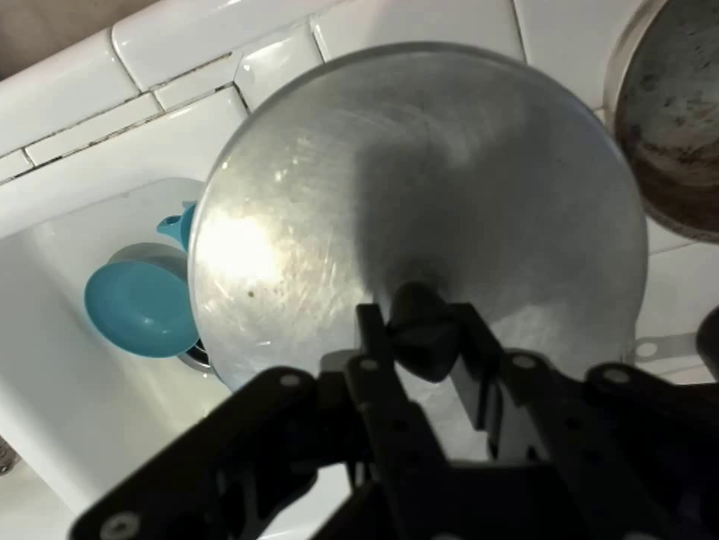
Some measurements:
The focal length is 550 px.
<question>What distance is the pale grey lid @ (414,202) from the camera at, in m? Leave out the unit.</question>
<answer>0.17</answer>
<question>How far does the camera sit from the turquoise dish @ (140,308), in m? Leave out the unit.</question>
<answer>0.65</answer>
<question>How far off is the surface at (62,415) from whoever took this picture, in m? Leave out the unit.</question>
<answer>0.61</answer>
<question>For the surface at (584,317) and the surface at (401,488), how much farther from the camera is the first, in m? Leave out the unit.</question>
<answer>0.10</answer>
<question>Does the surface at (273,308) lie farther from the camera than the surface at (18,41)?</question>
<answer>No.</answer>
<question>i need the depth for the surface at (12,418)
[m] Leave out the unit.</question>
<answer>0.56</answer>
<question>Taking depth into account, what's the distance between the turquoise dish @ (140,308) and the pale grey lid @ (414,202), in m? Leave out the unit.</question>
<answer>0.56</answer>
